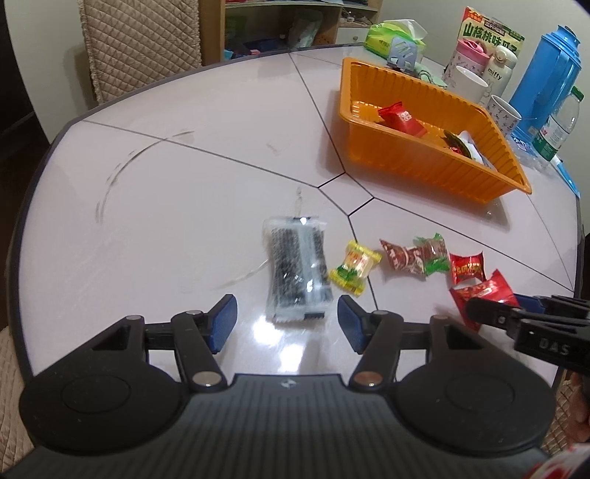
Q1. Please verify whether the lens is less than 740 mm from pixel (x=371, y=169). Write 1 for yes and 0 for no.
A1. 1

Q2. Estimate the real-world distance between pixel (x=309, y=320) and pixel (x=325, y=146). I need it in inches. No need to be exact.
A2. Approx. 8 in

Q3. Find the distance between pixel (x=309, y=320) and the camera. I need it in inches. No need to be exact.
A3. Approx. 8 in

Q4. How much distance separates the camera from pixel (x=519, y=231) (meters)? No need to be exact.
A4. Approx. 0.30 m

